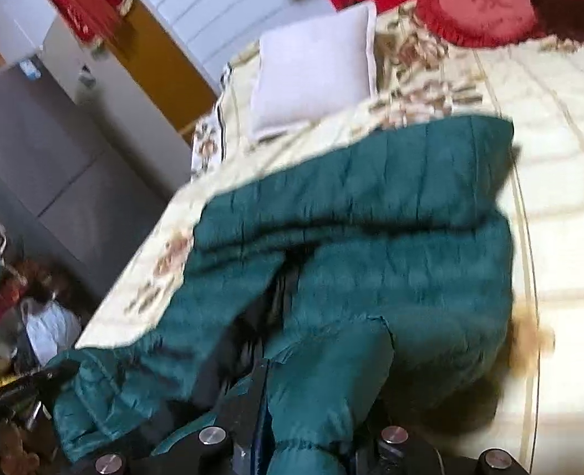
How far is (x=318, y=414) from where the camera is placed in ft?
0.248

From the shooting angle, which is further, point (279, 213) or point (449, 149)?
point (279, 213)

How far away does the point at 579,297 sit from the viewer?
182 mm

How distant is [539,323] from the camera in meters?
0.191

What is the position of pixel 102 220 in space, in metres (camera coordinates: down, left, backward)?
(-0.102, 0.856, -1.391)

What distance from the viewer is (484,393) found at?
0.181 meters

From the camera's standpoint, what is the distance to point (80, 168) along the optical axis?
1.320 meters

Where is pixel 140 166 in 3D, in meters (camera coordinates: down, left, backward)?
(-0.443, 0.893, -1.867)

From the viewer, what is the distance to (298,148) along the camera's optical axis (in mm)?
762

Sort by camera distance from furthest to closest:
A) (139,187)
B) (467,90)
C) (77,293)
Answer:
(139,187) → (77,293) → (467,90)

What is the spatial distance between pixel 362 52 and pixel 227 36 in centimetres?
67.5

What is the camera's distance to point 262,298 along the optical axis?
13.36 inches

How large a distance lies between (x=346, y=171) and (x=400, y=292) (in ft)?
0.569

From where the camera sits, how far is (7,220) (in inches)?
43.18

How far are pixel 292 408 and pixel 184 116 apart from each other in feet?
5.462

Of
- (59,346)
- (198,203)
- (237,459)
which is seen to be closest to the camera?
(237,459)

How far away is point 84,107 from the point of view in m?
1.658

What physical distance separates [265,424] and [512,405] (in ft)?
0.581

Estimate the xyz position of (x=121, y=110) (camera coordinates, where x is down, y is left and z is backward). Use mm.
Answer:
(-731, 929, -1641)

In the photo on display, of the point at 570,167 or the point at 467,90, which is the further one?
the point at 467,90

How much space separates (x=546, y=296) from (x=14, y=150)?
165.0 cm

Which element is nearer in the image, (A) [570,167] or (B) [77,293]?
(A) [570,167]

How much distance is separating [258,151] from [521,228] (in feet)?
2.573
